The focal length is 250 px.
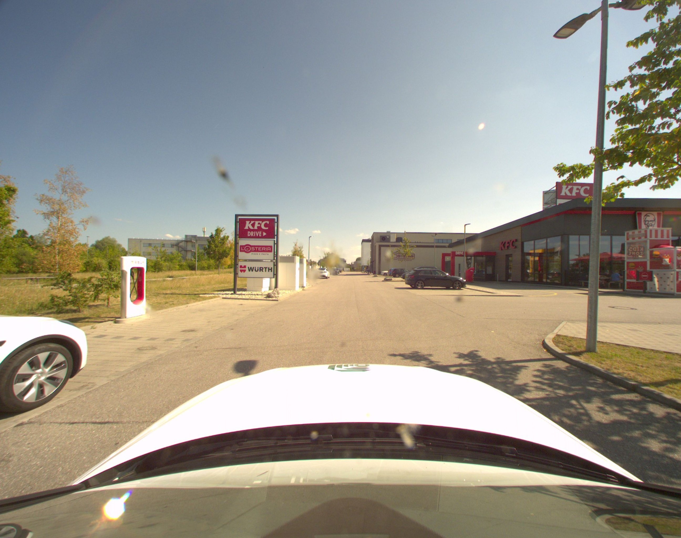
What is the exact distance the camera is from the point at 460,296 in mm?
13085

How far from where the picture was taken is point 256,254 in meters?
13.8

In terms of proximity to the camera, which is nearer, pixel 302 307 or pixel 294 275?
pixel 302 307

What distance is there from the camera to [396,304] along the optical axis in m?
10.5

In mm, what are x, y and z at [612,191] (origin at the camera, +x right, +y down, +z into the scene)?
(4815, -1352, 4599)

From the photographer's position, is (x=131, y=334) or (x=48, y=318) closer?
(x=48, y=318)

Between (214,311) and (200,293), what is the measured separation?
6.07 meters

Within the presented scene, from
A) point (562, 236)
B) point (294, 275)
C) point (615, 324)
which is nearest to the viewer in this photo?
point (615, 324)

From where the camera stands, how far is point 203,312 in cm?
890

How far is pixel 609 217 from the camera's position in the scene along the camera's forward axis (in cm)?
2009

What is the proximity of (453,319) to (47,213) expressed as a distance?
2939cm

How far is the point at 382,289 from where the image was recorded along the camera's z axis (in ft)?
56.3

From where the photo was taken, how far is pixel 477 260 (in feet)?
105

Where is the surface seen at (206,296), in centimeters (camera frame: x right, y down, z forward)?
(-684, 144, 1257)

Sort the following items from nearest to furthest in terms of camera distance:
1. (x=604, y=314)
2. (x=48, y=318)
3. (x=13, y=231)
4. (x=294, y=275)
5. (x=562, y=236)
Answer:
1. (x=48, y=318)
2. (x=604, y=314)
3. (x=13, y=231)
4. (x=294, y=275)
5. (x=562, y=236)

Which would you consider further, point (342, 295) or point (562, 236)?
point (562, 236)

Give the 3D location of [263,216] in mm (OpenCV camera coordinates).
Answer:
(-4430, -2751, 13794)

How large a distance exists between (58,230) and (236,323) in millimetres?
23691

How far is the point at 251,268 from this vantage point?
13962 millimetres

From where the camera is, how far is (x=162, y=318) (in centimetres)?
768

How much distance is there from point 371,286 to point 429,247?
3789cm

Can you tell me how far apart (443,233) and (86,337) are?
6048 cm

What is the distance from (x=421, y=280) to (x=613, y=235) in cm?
1645
